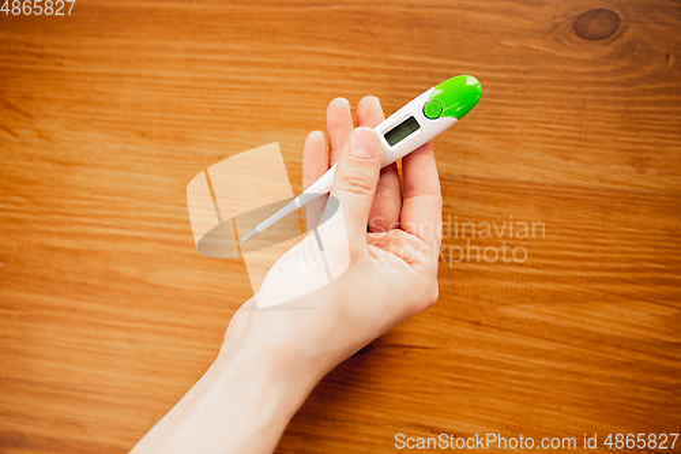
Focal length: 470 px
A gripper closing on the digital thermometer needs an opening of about 1.8 centimetres.
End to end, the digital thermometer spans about 12.8 centimetres.
